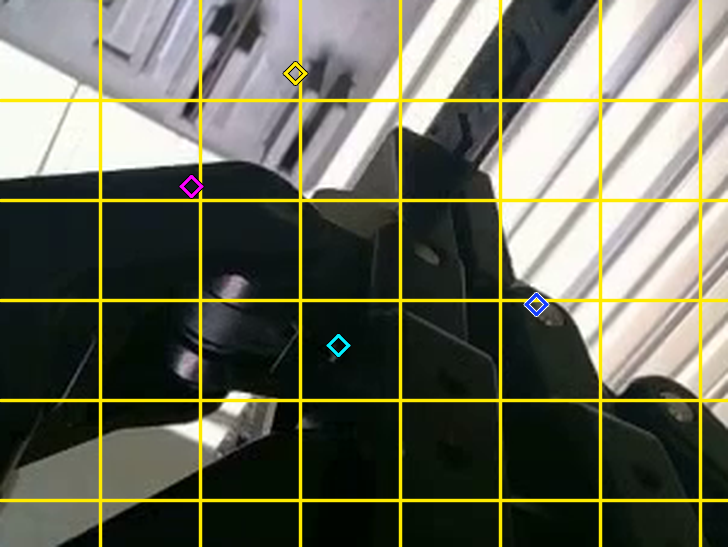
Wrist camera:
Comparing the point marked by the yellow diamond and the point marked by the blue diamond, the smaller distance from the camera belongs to the point marked by the blue diamond.
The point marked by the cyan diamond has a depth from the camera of 110 mm.
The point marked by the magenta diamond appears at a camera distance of 107 mm.
